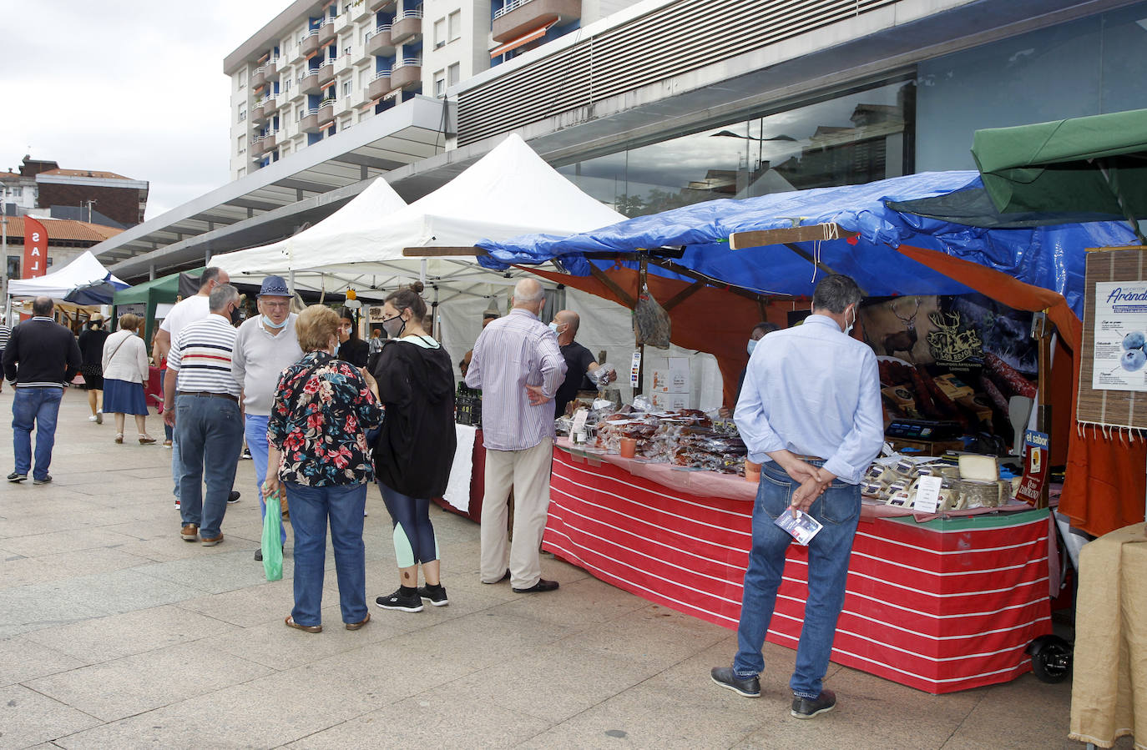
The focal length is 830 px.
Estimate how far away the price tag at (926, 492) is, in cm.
371.1
